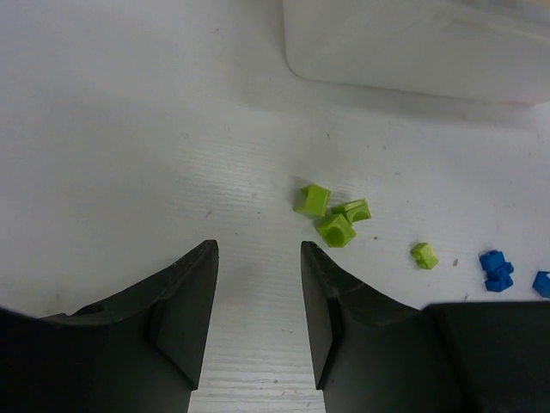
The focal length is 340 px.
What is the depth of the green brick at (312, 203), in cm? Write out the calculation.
Physical size: about 1.8 cm
Edge pixels: (308, 216), (318, 185)
Size in the image = sqrt((318 - 308)^2 + (216 - 185)^2) = 33 px
Depth = focal length * physical size / size in the image = 340 * 1.8 / 33 = 18.5 cm
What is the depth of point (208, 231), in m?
0.186
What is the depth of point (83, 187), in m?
0.167
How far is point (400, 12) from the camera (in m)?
0.143
